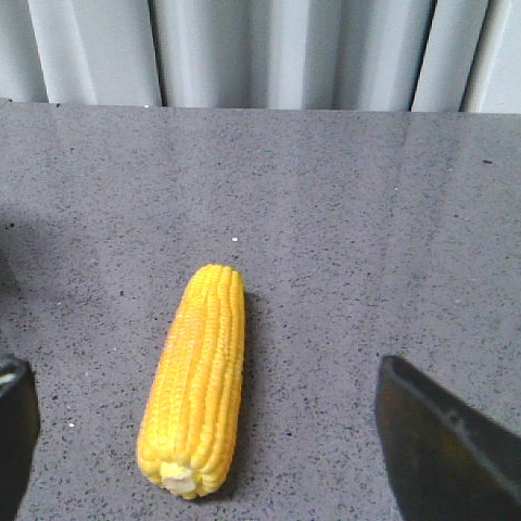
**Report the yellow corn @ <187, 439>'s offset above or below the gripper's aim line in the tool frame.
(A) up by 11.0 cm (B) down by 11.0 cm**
B

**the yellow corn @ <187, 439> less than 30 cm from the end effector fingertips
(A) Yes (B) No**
A

